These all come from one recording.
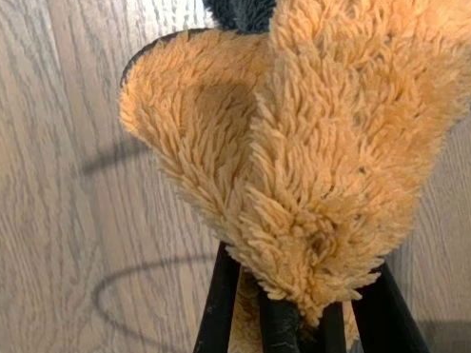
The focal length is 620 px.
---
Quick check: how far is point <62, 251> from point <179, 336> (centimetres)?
12.7
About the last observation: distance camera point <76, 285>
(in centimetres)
52.1
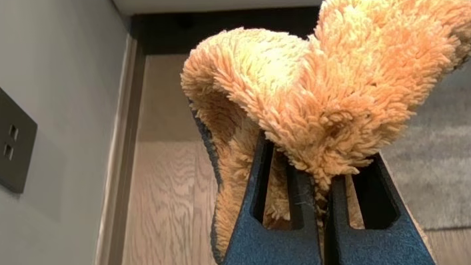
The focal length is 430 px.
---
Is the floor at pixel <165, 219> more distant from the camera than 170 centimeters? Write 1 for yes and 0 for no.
0
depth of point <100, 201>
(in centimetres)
70.4
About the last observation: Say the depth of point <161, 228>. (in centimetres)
76.6
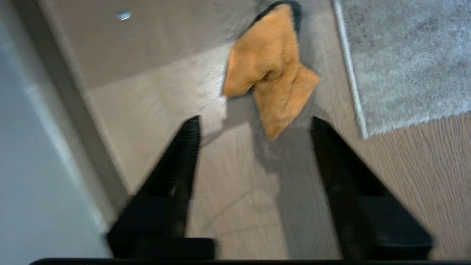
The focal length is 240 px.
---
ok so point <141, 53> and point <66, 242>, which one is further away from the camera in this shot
point <141, 53>
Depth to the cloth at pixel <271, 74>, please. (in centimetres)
31.0
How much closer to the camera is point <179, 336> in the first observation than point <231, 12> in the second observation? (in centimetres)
43.9
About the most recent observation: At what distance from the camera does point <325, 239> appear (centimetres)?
42.9
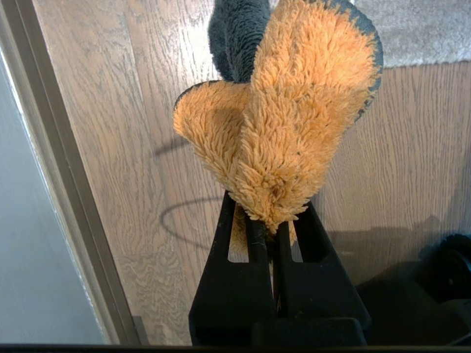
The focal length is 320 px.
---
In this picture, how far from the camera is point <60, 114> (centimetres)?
44.5
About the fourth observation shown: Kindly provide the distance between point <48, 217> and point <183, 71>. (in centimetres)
26.9
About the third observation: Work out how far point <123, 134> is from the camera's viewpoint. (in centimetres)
39.2
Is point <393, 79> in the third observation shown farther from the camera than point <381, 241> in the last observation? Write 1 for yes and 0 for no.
0
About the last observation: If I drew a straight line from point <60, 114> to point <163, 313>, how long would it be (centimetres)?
40.8
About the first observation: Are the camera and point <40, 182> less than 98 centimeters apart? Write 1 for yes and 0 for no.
1
